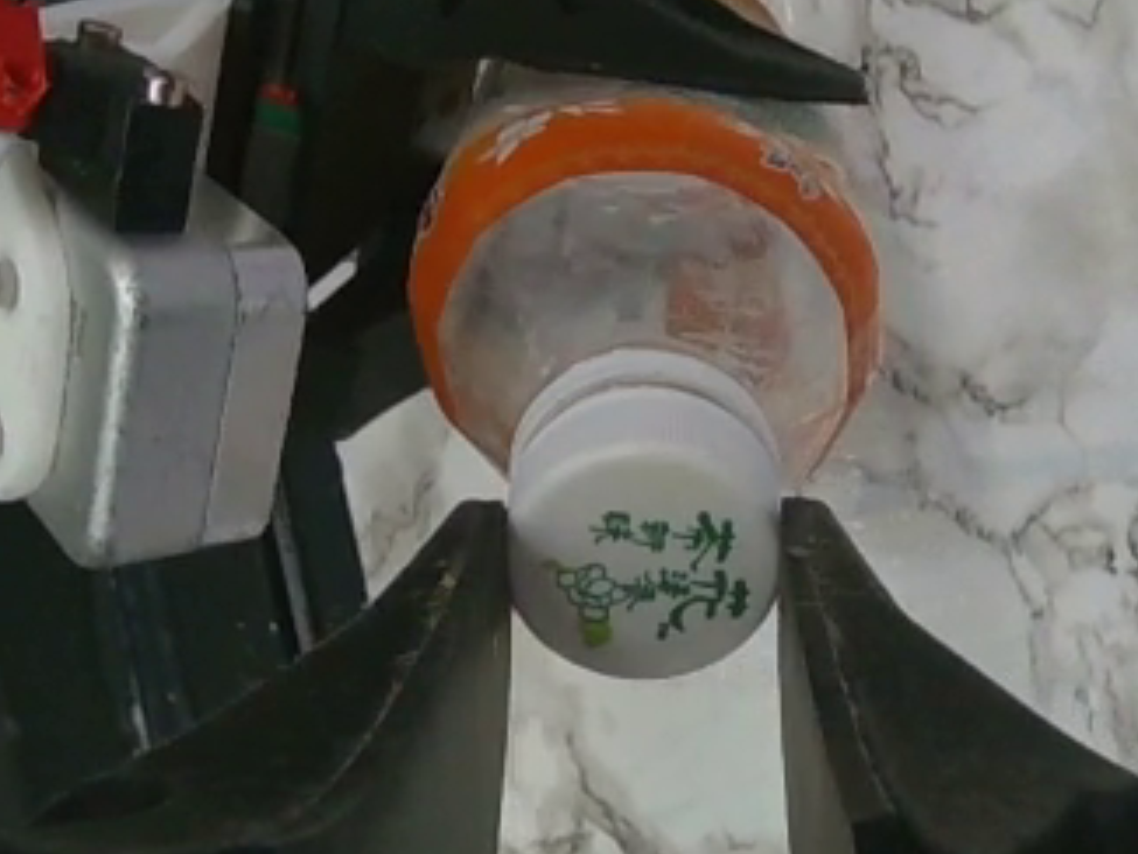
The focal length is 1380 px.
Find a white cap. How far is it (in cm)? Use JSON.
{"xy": [646, 467], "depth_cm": 13.3}
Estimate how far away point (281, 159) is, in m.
0.20
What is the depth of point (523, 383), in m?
0.17
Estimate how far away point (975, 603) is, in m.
0.37
